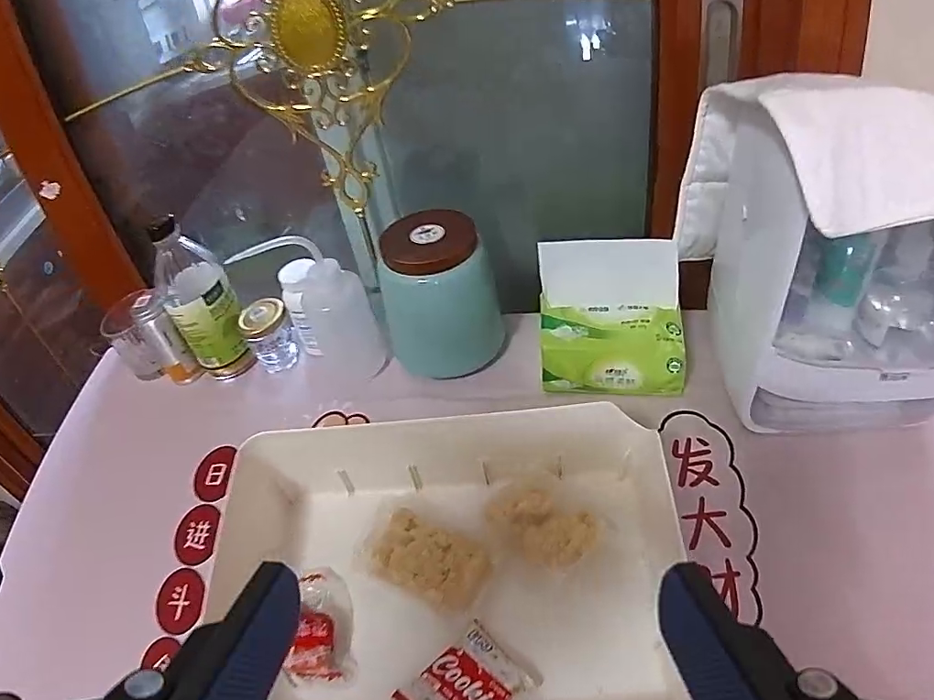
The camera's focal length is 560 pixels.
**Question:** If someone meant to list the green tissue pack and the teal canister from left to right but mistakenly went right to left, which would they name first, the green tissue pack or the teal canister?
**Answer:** the green tissue pack

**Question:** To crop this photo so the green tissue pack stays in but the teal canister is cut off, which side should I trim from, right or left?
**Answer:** left

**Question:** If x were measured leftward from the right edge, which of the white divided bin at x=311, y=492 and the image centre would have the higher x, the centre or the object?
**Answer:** the object

